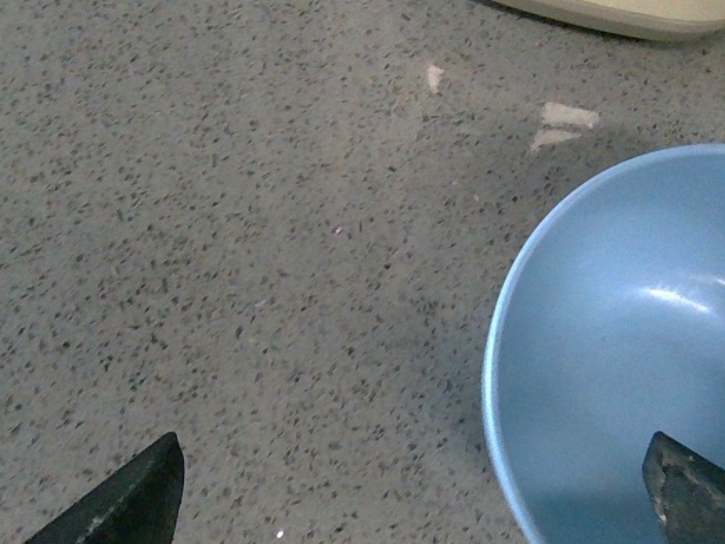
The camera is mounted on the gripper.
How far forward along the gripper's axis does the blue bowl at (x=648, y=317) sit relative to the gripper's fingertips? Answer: Roughly 8.8cm.
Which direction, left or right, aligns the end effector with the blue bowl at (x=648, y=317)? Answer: Confirmed: right.
